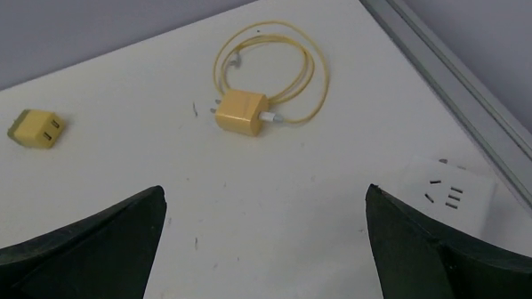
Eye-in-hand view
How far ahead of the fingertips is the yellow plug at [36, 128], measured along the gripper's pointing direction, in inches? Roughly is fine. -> 8 inches
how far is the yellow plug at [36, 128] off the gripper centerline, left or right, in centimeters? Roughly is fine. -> left: 27 centimeters
